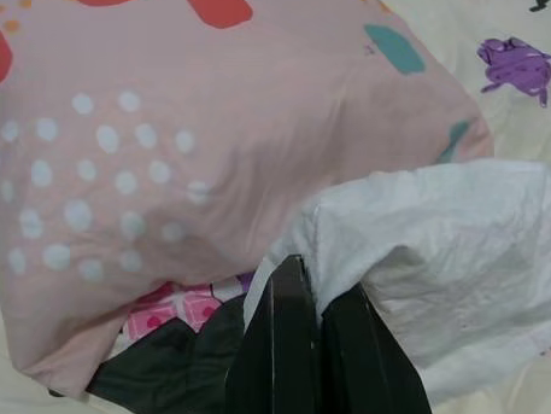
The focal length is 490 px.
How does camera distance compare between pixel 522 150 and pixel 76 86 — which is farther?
pixel 522 150

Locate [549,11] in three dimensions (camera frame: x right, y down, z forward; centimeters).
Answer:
(34.1, -24.3, 61.5)

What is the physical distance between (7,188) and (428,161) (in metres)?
0.283

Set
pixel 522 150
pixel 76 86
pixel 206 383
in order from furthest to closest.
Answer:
pixel 522 150
pixel 206 383
pixel 76 86

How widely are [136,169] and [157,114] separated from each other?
3.5 cm

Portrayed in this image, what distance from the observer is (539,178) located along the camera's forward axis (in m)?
0.118

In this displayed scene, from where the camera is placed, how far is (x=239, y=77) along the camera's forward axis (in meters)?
0.301

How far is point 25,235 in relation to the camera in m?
0.260

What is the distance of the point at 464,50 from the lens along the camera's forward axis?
55.0 cm

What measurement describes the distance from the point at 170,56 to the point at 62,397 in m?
0.218

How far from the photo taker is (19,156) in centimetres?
26.8

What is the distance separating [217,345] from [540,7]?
58.2cm

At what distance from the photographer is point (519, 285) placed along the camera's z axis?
0.374 feet

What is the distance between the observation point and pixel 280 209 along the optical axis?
31.8cm

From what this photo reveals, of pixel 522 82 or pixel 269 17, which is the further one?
pixel 522 82

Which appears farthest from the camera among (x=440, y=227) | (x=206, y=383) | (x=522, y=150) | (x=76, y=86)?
(x=522, y=150)

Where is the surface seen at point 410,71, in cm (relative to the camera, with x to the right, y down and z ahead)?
(10.0, -10.0, 36.5)

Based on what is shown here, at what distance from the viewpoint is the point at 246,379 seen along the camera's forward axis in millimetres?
72

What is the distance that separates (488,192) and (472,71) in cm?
46.8

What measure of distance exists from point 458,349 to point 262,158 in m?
0.198

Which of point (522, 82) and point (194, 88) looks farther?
point (522, 82)

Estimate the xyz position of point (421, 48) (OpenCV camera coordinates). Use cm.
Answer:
(11.8, -12.7, 39.7)

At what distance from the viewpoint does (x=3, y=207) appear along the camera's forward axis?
268 mm
